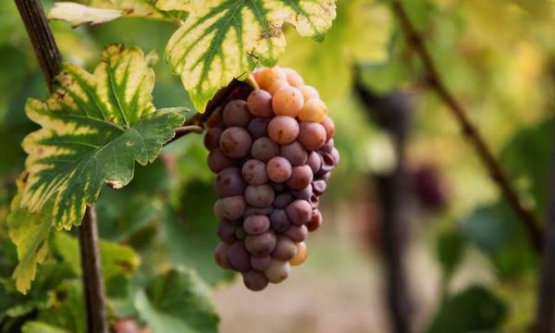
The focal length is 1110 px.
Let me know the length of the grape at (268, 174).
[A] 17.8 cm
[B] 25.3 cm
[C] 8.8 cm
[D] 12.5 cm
[D]

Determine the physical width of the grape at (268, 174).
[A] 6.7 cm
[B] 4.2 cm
[A]

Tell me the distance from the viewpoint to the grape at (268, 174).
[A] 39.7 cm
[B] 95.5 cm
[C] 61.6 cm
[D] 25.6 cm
[C]

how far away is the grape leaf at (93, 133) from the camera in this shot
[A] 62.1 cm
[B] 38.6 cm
[A]

